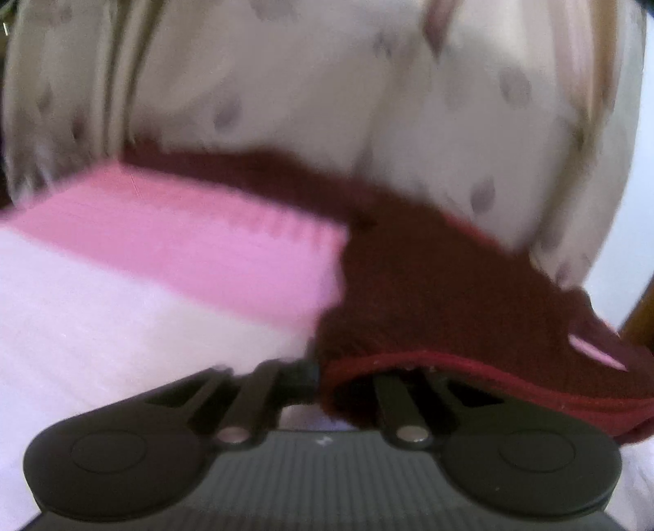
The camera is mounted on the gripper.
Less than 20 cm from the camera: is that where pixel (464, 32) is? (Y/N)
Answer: N
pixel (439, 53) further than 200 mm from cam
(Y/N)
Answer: Y
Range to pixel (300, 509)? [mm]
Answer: Somewhere near 40 mm.
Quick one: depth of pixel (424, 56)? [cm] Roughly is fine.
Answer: It's 38 cm away.
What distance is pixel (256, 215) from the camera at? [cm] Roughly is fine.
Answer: It's roughly 36 cm from the lens.
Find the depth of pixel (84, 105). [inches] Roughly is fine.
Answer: Roughly 16 in from the viewpoint.
